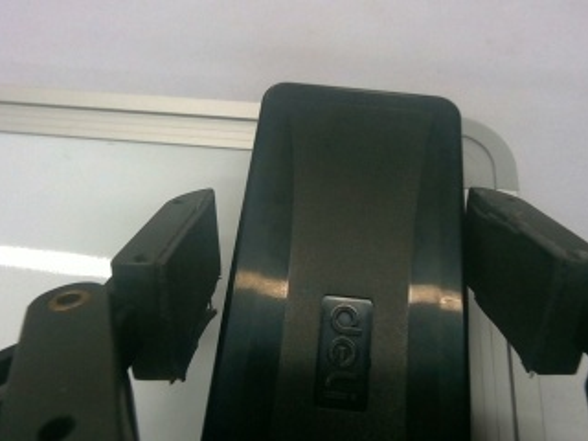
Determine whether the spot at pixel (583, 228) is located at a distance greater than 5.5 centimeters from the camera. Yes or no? Yes.
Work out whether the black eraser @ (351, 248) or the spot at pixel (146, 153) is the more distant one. Farther: the spot at pixel (146, 153)
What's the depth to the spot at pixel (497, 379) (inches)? I'd say 4.0 inches.
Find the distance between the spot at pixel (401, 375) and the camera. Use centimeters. I'd say 7.6 centimeters.
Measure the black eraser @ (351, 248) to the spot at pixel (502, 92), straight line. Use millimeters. Straight line: 107 millimeters.
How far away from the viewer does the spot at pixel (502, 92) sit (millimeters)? Its depth is about 147 millimeters.
